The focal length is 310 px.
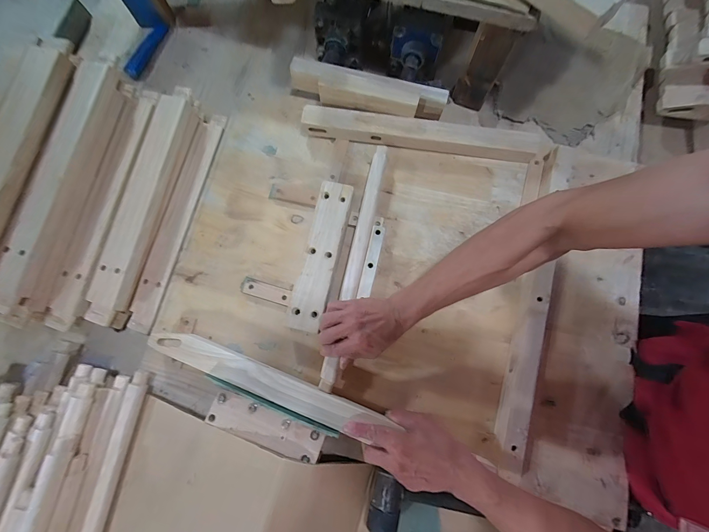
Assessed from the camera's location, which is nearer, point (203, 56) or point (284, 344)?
point (284, 344)

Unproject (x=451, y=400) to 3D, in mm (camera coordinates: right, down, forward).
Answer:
(157, 219, 502)

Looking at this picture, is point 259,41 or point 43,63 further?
point 259,41

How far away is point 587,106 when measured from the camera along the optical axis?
0.639 metres

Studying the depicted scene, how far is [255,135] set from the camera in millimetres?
609

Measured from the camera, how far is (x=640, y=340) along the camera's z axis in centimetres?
51.0

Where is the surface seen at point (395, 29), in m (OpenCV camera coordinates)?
(0.076, -0.441, 0.576)

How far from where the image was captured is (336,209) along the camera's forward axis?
0.526m

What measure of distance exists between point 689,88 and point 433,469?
0.842 metres

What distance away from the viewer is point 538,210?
36.4 centimetres

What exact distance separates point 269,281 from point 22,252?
0.343 metres

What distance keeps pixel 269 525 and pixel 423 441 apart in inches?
10.14

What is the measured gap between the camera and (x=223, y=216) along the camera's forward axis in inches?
22.54

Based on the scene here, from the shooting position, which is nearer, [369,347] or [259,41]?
[369,347]

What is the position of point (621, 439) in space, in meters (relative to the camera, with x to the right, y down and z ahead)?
(0.416, 0.271, 0.482)

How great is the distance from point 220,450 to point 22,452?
255 millimetres

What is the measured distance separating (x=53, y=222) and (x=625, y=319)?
91.6 cm

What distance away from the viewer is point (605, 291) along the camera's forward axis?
1.743 ft

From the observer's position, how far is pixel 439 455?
1.310ft

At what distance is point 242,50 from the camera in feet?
2.155

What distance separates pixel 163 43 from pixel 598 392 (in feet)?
3.537
